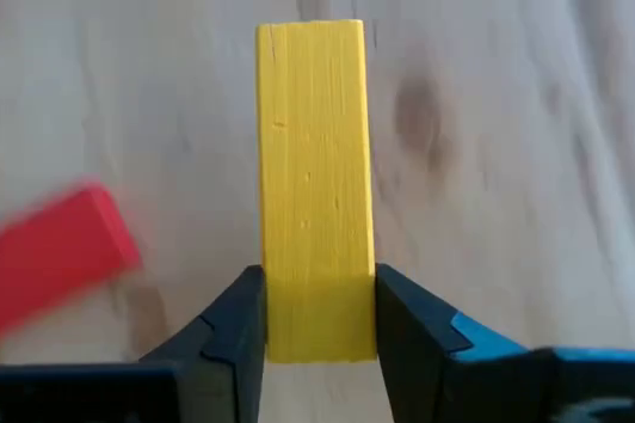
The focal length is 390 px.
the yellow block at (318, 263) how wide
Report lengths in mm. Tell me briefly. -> Maybe 28 millimetres.
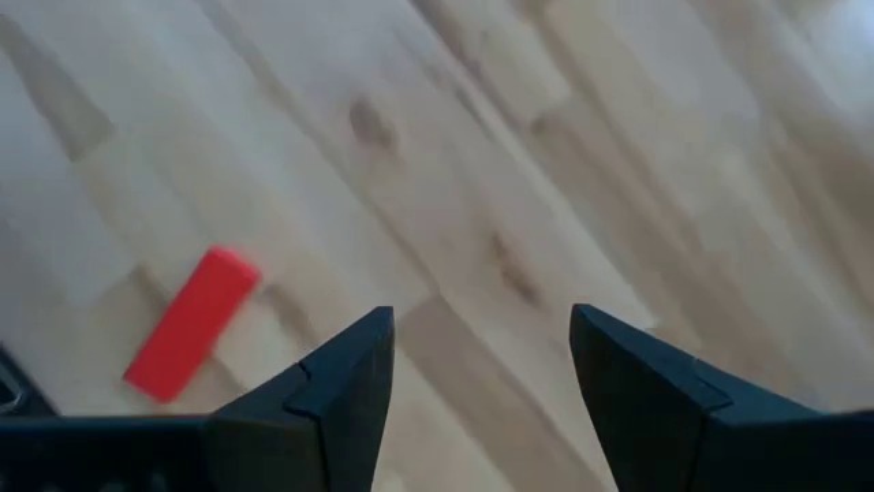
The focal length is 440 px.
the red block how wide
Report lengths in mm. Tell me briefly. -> Maybe 32 millimetres.
